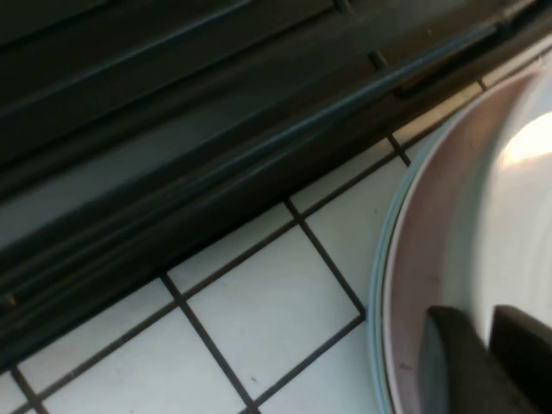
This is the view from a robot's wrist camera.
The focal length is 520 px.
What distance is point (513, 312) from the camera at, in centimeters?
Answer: 11.1
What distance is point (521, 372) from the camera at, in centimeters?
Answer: 10.2
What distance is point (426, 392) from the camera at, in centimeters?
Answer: 11.1
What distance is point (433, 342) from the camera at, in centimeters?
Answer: 10.5
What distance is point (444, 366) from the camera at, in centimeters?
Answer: 9.2
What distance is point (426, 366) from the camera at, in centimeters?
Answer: 11.2
